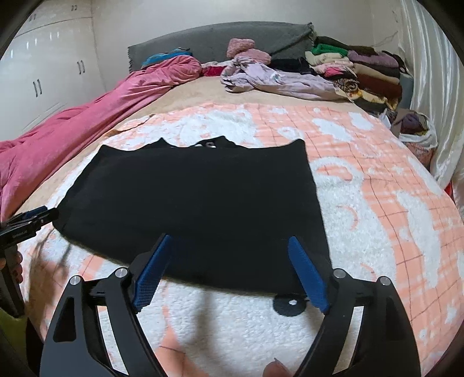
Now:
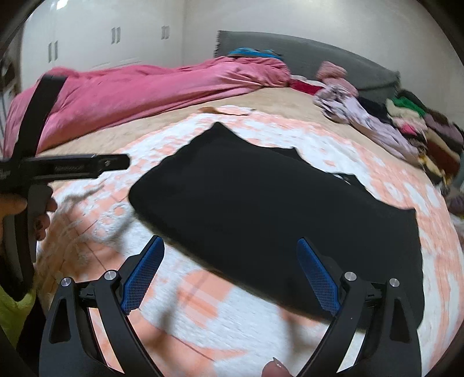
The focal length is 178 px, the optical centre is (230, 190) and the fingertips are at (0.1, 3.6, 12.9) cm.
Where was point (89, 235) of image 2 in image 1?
[48, 266]
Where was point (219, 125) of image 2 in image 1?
[104, 147]
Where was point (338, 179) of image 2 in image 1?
[199, 147]
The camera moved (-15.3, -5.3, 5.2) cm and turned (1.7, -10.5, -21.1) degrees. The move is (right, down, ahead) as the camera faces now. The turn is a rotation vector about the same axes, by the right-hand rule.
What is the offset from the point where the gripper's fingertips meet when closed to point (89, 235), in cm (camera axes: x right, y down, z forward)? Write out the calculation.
In image 1: (48, 266)
Lens distortion: too large to triangulate
Depth by eye ≈ 16.5 cm
Right of the camera ≈ -17.8 cm
Down from the camera ≈ 5.6 cm
Offset = (right, down, depth) - fingertips = (-17.8, 5.6, 16.5) - (0.1, 3.6, 12.9) = (-17.9, 2.0, 3.6) cm
Between the fingers? no
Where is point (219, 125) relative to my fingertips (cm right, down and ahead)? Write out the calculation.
In image 1: (104, 147)
Lens distortion: too large to triangulate
Depth by eye ≈ 31.2 cm
Right of the camera ≈ -2.1 cm
Down from the camera ≈ -11.9 cm
Offset = (right, down, depth) - fingertips = (-2.1, -11.9, 31.2) - (0.1, 3.6, 12.9) = (-2.2, -15.5, 18.3) cm
Between the fingers? no
